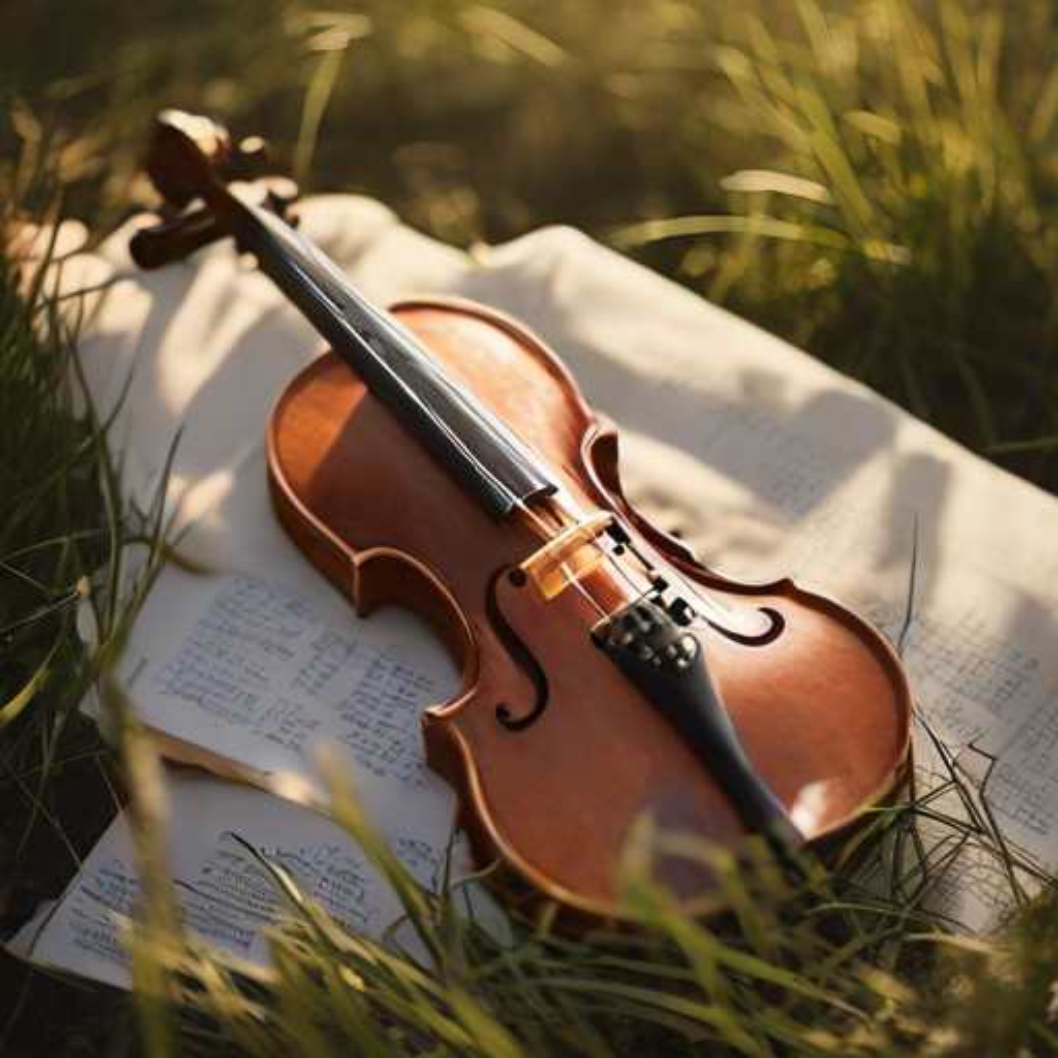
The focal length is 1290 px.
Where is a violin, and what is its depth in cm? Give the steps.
Position in the image: (542, 583)
Edges: (151, 143), (833, 856)
Apparent size = sqrt((833 - 151)**2 + (856 - 143)**2) = 987 px
Physical size ~ 48.6 cm
Depth = focal length * physical size / apparent size = 1290 * 48.6 / 987 = 63.5 cm
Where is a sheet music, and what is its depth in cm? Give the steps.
Position in the image: (220, 881)
Edges: (13, 943), (434, 848)
Apparent size = sqrt((434 - 13)**2 + (943 - 848)**2) = 432 px
Physical size ~ 22.6 cm
Depth = focal length * physical size / apparent size = 1290 * 22.6 / 432 = 67.5 cm
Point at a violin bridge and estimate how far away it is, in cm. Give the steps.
Position in the image: (569, 556)
Edges: (538, 583), (612, 517)
Apparent size = sqrt((612 - 538)**2 + (583 - 517)**2) = 99 px
Physical size ~ 4.9 cm
Depth = focal length * physical size / apparent size = 1290 * 4.9 / 99 = 63.8 cm
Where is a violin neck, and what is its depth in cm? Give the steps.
Position in the image: (381, 354)
Edges: (166, 131), (530, 499)
Apparent size = sqrt((530 - 166)**2 + (499 - 131)**2) = 518 px
Physical size ~ 27.8 cm
Depth = focal length * physical size / apparent size = 1290 * 27.8 / 518 = 69.2 cm
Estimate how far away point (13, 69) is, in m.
1.04
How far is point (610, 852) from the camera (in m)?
0.58
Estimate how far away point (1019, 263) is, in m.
0.89
